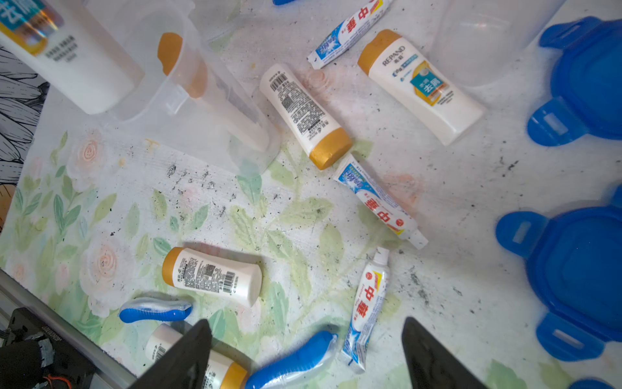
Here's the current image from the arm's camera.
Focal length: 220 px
1. How far ahead of your fingertips is the blue toothbrush, counting only the way the gripper faces (centimetres)? Leave out the unit.
5.7
2. how far should the hand go to the side and up or down to be in front of the blue toothbrush
Answer in centimetres. Leave out the unit. Count right and down as positive.
(-1.0, 12.6)
3. How far is the toothpaste tube from my fingertips (centimetres)? Leave out the unit.
11.3
